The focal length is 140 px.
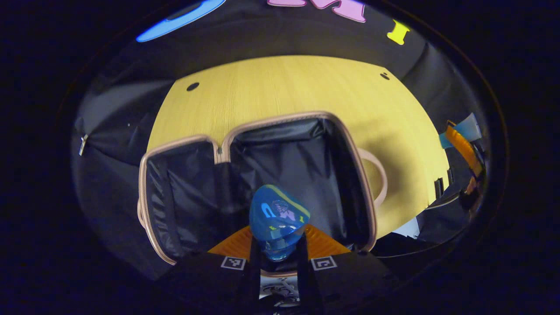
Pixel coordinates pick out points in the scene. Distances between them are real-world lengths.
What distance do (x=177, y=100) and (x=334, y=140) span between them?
496 millimetres

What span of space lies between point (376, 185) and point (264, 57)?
1.963ft

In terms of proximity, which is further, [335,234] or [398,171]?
[398,171]

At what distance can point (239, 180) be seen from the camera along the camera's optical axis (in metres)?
0.223

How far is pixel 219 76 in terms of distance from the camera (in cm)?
37.0

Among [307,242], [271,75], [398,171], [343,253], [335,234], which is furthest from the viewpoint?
[271,75]

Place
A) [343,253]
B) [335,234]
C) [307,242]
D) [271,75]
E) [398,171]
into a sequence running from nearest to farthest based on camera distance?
[343,253], [307,242], [335,234], [398,171], [271,75]

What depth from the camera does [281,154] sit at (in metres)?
0.247

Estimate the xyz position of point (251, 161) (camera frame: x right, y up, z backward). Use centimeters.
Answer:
(-5.5, -0.2, -24.2)

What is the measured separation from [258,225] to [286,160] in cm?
17.0

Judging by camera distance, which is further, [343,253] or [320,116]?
[320,116]

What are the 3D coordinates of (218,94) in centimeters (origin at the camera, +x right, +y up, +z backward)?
(-18.9, 21.8, -34.2)

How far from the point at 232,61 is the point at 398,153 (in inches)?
26.29

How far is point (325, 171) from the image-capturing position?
9.32 inches

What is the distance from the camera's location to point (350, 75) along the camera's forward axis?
385mm

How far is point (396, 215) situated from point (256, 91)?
532 mm

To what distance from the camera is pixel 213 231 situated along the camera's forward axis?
0.191 m

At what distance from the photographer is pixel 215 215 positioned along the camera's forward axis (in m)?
0.202

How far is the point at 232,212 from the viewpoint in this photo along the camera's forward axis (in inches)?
7.77

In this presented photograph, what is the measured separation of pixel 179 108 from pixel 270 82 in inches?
11.84

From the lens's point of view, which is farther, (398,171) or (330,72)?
(330,72)

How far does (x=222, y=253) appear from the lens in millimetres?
68

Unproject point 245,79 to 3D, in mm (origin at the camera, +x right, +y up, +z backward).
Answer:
(-116, 283, -361)
